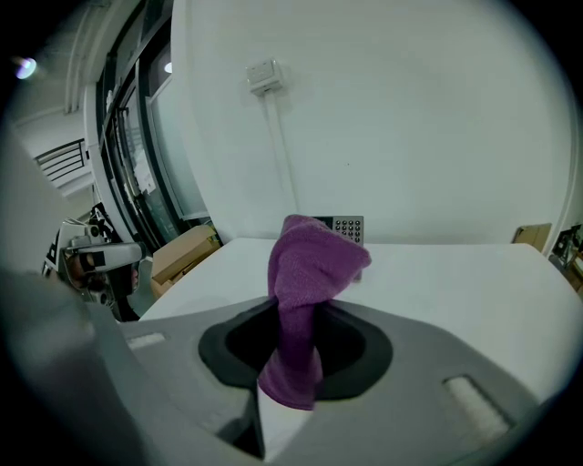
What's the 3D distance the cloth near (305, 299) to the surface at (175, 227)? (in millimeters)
1587
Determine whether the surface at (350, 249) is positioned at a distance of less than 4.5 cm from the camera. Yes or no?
no
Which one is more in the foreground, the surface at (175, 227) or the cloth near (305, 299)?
cloth near (305, 299)
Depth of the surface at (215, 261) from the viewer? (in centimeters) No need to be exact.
43
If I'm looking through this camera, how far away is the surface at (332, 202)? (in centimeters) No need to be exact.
41
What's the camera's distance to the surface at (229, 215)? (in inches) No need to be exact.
20
